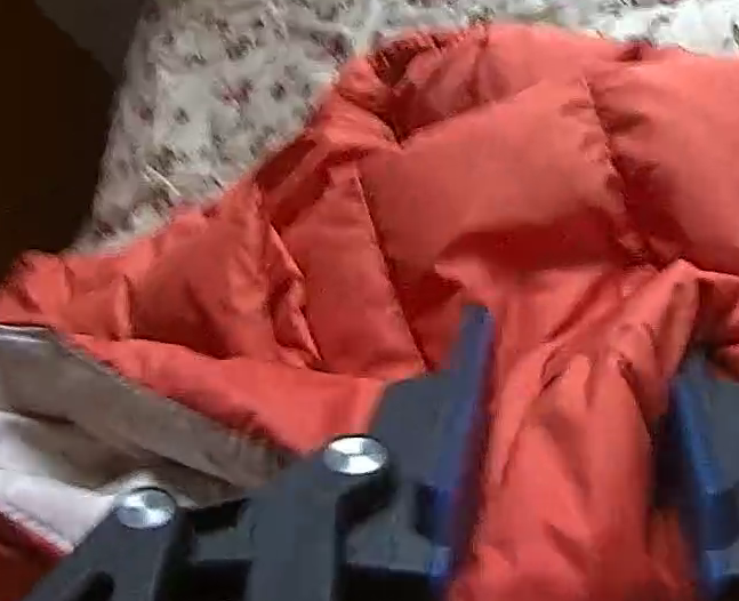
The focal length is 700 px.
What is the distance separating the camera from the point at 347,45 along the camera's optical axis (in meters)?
0.52

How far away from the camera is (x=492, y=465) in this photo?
0.337 feet

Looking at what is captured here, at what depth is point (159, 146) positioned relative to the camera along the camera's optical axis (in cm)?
60.5

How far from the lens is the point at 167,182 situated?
58.1cm

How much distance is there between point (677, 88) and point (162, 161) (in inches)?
19.77

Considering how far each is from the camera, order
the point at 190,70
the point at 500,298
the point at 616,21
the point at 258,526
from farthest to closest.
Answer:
the point at 190,70
the point at 616,21
the point at 500,298
the point at 258,526

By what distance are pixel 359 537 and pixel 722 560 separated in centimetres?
4.0

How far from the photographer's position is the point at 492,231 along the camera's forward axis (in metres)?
0.18

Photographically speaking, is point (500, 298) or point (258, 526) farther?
point (500, 298)

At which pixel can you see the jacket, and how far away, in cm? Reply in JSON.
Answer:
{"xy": [571, 178], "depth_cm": 17.9}

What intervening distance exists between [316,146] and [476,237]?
88mm

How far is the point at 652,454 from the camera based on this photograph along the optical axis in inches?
3.90

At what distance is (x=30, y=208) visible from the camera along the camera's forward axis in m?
1.51

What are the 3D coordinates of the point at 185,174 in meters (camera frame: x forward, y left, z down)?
(0.579, 0.158, -0.099)

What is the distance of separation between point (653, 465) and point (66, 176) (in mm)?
1721

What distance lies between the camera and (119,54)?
67.09 inches

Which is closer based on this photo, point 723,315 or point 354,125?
point 723,315

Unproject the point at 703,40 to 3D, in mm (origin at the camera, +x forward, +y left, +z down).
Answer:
(244, -131, -102)
